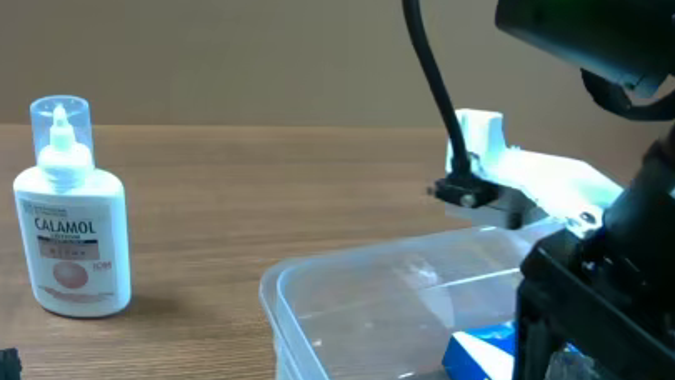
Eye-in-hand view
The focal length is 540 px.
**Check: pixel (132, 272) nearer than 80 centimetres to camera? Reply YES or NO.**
YES

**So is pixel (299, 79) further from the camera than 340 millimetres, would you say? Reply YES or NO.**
YES

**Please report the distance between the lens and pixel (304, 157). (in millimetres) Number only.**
572

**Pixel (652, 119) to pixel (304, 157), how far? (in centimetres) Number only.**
39.8

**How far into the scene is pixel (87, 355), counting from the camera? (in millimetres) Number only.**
304

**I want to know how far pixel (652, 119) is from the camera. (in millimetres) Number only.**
202

